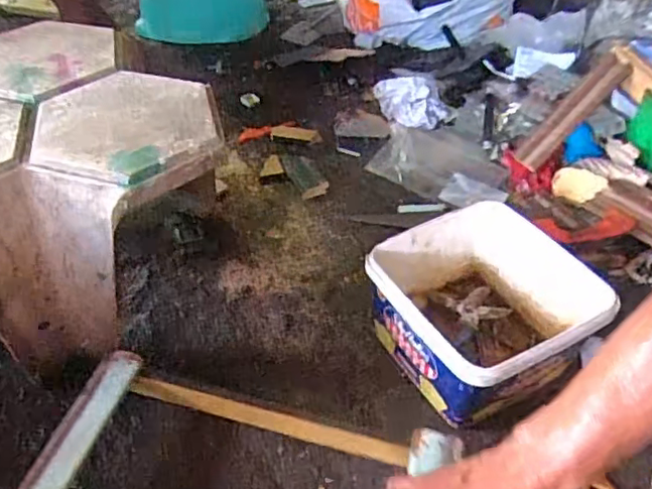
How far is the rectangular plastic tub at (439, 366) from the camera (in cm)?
66.9
